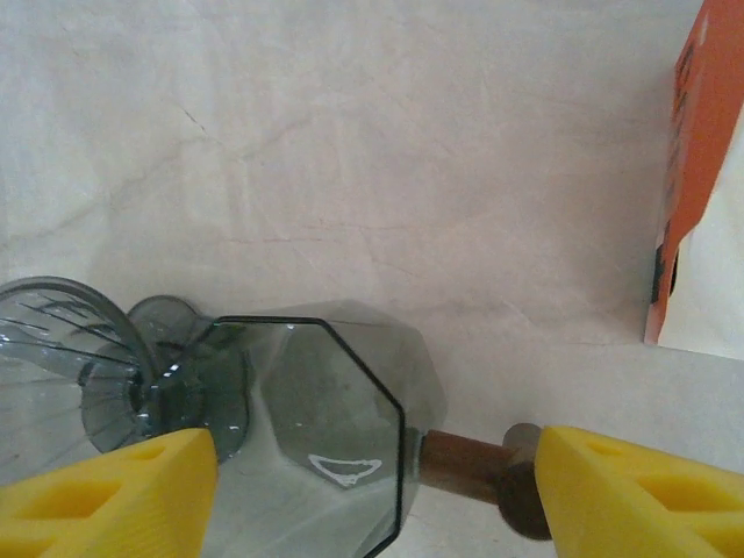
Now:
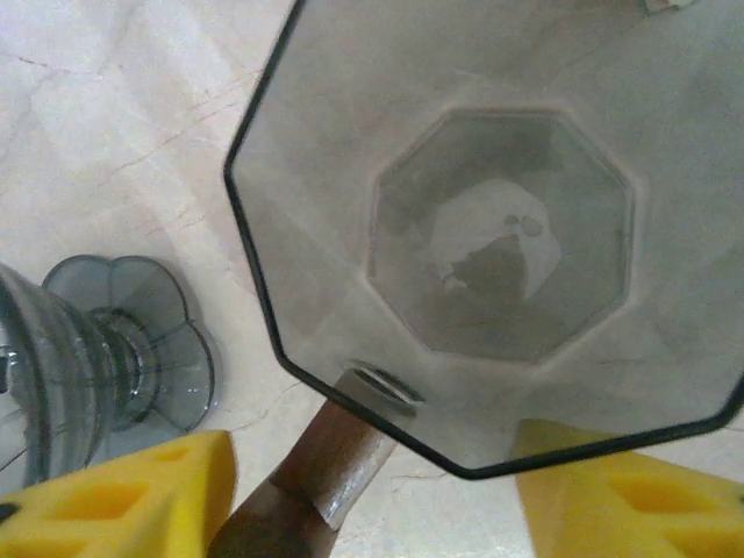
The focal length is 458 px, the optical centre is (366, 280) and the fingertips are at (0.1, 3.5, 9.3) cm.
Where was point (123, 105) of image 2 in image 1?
[252, 194]
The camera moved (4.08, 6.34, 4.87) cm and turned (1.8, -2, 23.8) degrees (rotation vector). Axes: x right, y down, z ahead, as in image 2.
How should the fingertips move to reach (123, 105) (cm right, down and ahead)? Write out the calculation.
Same point in image 1: (252, 194)
Lens distortion: small
Without the rotation = (252, 194) rotated by (-1.8, 2, -23.8) degrees = (247, 258)
Shift in y = 258 - 105 = 153 px
Pixels from centre = 258 - 280 = -22 px
Depth = (focal length * move down - pixels from centre * move ahead) / shift = (458 * 6.34 - (-22) * 4.87) / 153 = (2903.72 - (-107.14)) / 153 = 3010.86 / 153 = 19.7 cm
Right of the camera ~ -10.6 cm
Down from the camera ~ -7.6 cm
From the fingertips = (right, down, depth) - fingertips = (-10.6, -7.6, 19.7) - (0.1, 3.5, 9.3) = (-10.7, -11.1, 10.4) cm
If I closed now, would that point be between the fingertips? no
